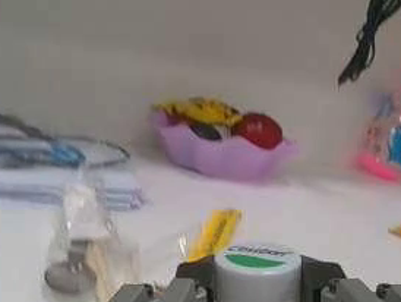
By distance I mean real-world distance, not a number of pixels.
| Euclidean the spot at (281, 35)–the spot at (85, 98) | 32.4 cm |
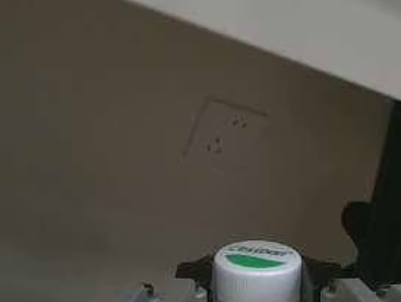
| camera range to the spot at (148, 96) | 64.2 cm |
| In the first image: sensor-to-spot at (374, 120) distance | 100.4 cm |
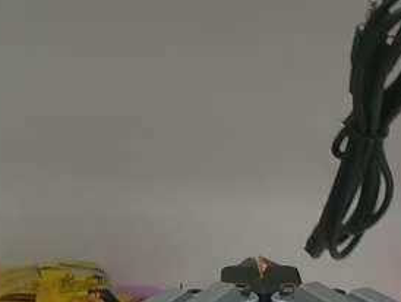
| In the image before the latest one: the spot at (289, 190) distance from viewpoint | 72.1 cm |
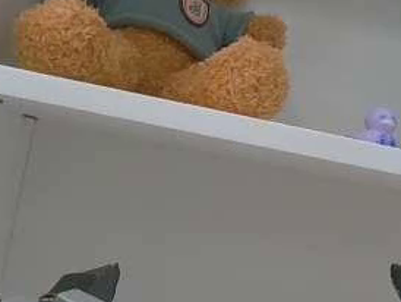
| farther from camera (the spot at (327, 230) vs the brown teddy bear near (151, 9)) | the spot at (327, 230) |
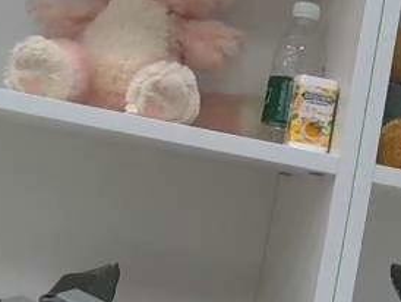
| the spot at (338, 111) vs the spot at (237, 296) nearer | the spot at (338, 111) |
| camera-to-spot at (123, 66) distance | 62.1 cm |
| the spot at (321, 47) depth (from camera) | 65.8 cm |
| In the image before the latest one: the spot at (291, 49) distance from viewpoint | 61.8 cm |
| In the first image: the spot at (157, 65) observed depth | 83.9 cm |
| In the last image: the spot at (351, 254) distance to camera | 54.8 cm |
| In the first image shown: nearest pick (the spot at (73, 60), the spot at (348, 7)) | the spot at (73, 60) |
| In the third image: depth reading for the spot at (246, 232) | 50.1 cm |
